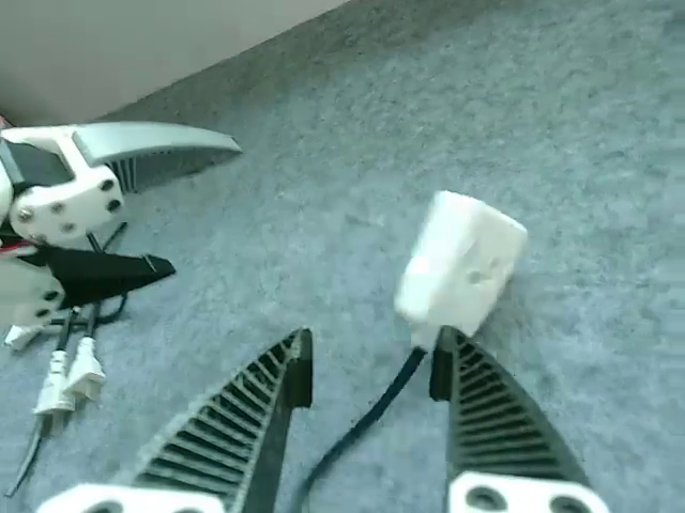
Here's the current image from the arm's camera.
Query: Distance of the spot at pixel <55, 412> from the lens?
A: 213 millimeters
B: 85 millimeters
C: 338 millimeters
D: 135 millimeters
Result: C
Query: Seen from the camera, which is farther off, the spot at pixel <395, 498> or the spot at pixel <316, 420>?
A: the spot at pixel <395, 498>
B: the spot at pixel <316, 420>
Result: B
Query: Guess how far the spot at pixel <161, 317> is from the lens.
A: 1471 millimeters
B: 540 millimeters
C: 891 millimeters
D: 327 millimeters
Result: D
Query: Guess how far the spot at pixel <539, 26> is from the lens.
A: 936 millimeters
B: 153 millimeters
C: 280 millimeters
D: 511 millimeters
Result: C
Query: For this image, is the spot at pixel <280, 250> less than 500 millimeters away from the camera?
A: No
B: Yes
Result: B
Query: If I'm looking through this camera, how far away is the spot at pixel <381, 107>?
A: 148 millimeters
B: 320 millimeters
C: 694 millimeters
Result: B
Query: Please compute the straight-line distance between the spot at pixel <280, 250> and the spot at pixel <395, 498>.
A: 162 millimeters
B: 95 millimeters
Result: A
